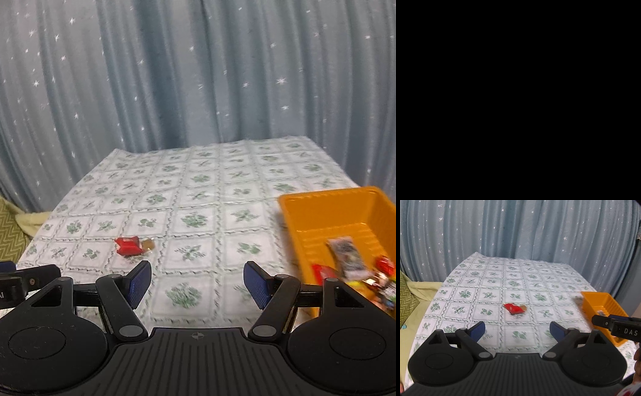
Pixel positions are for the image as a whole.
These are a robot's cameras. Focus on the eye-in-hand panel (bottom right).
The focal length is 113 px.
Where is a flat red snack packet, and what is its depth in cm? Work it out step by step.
Pixel: (514, 308)
Opposite edges: (505, 308), (527, 309)
Apparent span = sqrt((527 - 505)^2 + (309 - 308)^2) = 22 px
Actual span ≈ 7.2 cm
Depth = focal length * actual span / apparent span = 113 * 7.2 / 22 = 37.0 cm
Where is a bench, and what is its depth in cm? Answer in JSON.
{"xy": [493, 284], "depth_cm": 47.8}
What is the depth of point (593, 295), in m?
0.42
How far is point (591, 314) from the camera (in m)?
0.35
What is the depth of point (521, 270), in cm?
63.5
